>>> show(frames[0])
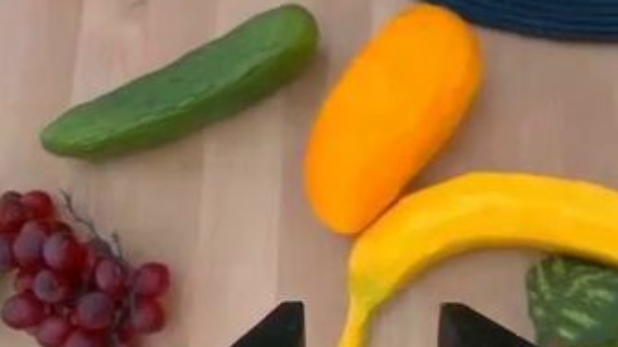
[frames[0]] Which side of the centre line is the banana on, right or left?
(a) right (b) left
(a)
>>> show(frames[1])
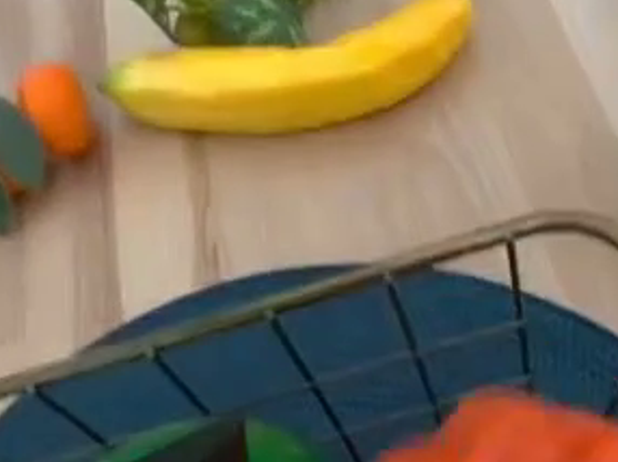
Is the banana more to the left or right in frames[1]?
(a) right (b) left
(b)
